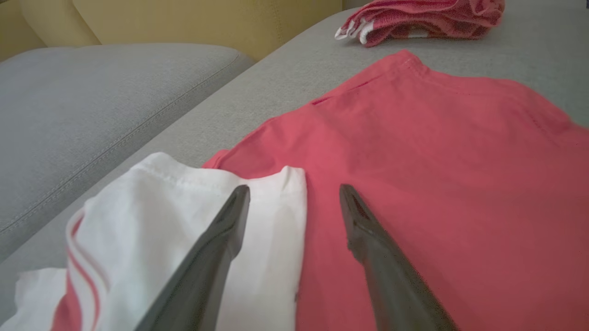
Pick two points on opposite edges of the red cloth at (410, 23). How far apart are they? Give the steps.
Physical size ~ 14.3 cm
Edges: (344, 23), (499, 23)
Size in pixels = 499 - 344 = 155 px
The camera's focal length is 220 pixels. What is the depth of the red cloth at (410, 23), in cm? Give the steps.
Distance from the camera = focal length * physical size / size in pixels = 220 * 14.3 / 155 = 20.3 cm
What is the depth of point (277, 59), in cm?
30.2
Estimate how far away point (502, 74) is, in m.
0.178
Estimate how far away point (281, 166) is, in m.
0.133
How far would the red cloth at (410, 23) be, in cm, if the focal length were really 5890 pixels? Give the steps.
Distance from the camera = focal length * physical size / size in pixels = 5890 * 14.3 / 155 = 543.4 cm
